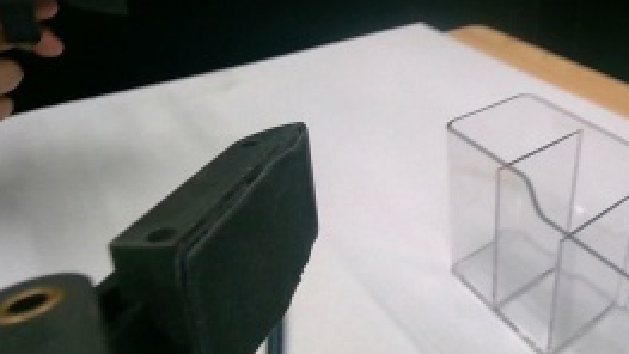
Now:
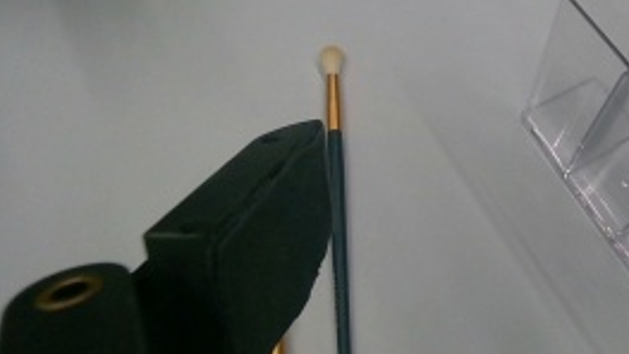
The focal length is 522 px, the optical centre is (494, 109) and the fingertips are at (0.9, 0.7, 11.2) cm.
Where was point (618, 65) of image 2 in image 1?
[495, 166]
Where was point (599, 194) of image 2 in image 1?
[529, 320]
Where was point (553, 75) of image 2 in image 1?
[472, 230]
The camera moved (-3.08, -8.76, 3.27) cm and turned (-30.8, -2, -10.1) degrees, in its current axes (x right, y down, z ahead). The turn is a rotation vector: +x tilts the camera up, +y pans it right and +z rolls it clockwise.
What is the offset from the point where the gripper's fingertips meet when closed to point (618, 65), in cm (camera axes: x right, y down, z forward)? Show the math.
In image 1: (495, 166)
Lens distortion: small
Corrected for the turn = (495, 166) rotated by (30.8, 2, 10.1) degrees = (530, -127)
Parallax in y = -127 − 65 = -192 px
Pixels from centre = -127 − 109 = -236 px
Depth = (focal length × move down − pixels from centre × move ahead) ÷ parallax = (522 × (-8.76) − (-236) × 3.27) ÷ (-192) = (-4572.72 − (-771.72)) ÷ (-192) = -3801 ÷ (-192) = 19.8 cm
Right of the camera = (x − centre x) × depth ÷ focal length = (618 − 494) × 19.8 ÷ 522 = 4.7 cm
Down from the camera = (y − centre y) × depth ÷ focal length = (65 − 109) × 19.8 ÷ 522 = -1.7 cm
From the fingertips = (right, down, depth) − fingertips = (4.7, -1.7, 19.8) − (0.9, 0.7, 11.2) = (3.8, -2.4, 8.6) cm
Would closing now pinch that exact spot? no
